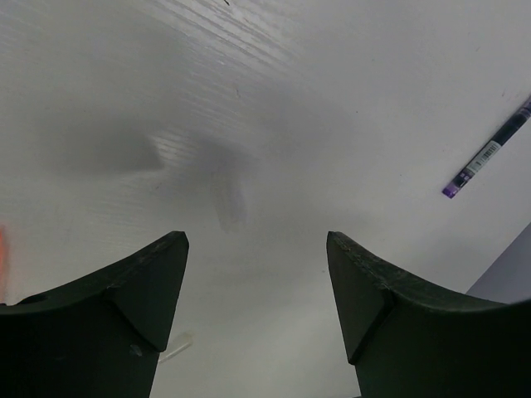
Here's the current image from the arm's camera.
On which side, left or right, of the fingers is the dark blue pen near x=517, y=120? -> Right.
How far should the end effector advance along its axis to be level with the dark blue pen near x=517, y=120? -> Approx. 14.0 cm.
